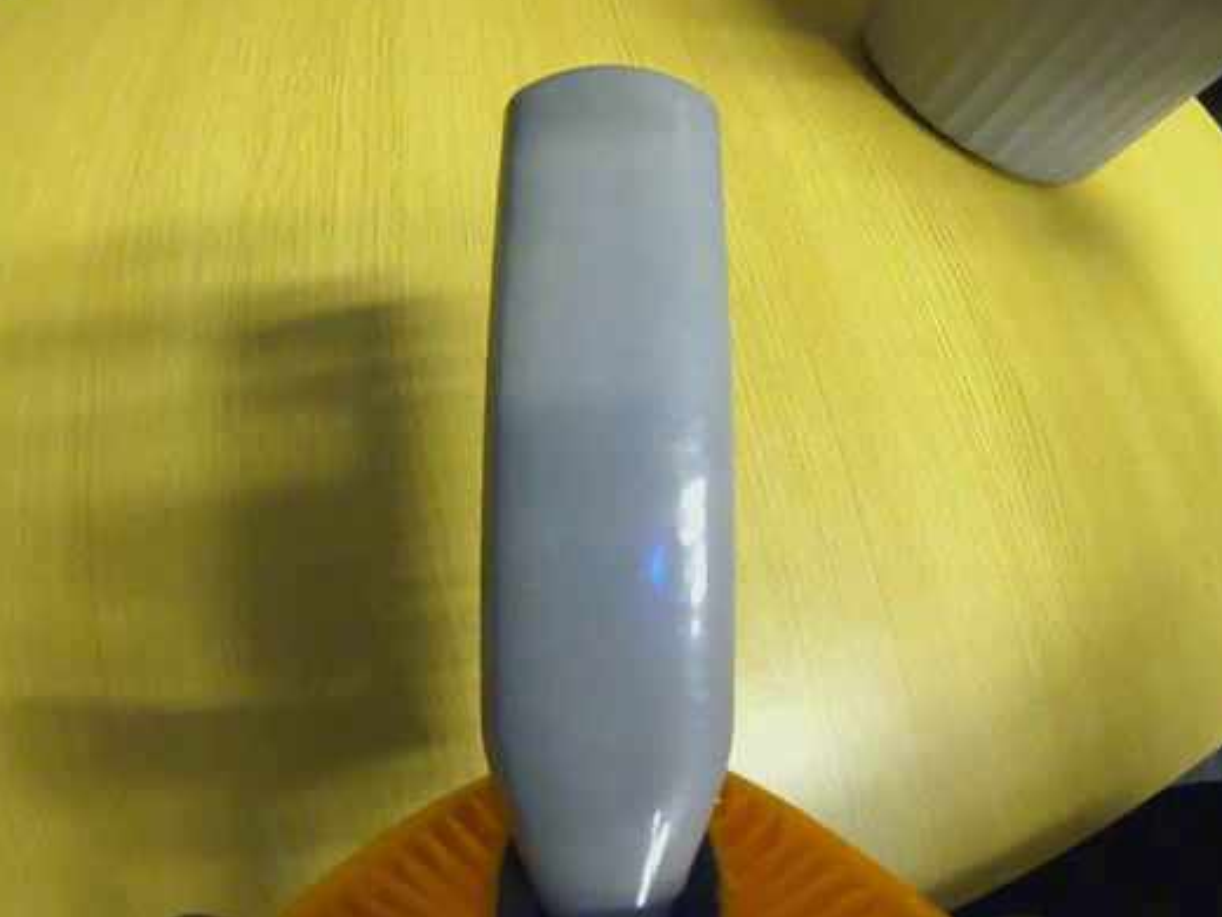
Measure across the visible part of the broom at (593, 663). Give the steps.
True size ≈ 3.6 cm
Opposite edges: (485, 663), (734, 663)
Size in the image = 734 - 485 = 249 px
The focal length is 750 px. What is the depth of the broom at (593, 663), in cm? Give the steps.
Distance = focal length · true size / size in the image = 750 · 3.6 / 249 = 10.8 cm
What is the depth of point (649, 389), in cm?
10.9
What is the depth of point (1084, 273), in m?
0.354
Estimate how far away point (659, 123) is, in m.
0.121
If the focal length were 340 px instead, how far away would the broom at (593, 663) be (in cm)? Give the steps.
Distance = focal length · true size / size in the image = 340 · 3.6 / 249 = 4.9 cm
